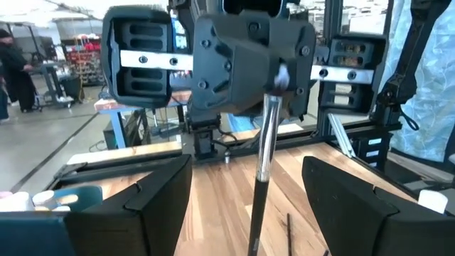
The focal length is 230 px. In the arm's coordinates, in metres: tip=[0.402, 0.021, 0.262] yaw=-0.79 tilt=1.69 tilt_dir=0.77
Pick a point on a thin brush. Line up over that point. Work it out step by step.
Thin brush: pixel (264, 153)
Where the gripper would land: (250, 170)
Gap right in the picture ~ 0.006 m
Gap up in the picture ~ -0.013 m (measured parallel to the ground, though from here the point appears above the landing spot)
Picture right, in the arm's axes = (cos(yaw), sin(yaw)) = (cos(-0.79), sin(-0.79)) = (0.704, -0.710)
Picture up, in the arm's axes = (-sin(yaw), cos(yaw)) = (0.710, 0.704)
Move = gap right * picture right + gap up * picture up = 0.006 * (0.704, -0.710) + (-0.013) * (0.710, 0.704) = (-0.005, -0.013) m
Target = tip + move = (0.402, 0.021) + (-0.005, -0.013) = (0.397, 0.008) m
Distance to move = sqrt((-0.005)**2 + (-0.013)**2) = 0.014 m
Lined up to begin with (within 0.02 m)? 0.014 < 0.02, so yes
